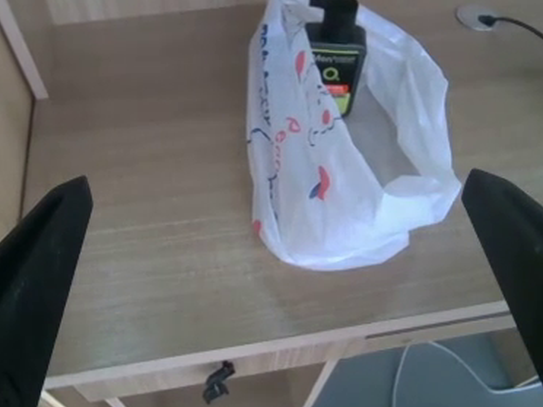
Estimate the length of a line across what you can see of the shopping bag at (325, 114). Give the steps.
True span ≈ 20.7 cm
Opposite edges: (247, 120), (445, 107)
Span in the image = √((445 − 247)² + (120 − 107)²) = 198 px
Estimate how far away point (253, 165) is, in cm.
46.1
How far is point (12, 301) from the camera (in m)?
0.09
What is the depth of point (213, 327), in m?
0.41
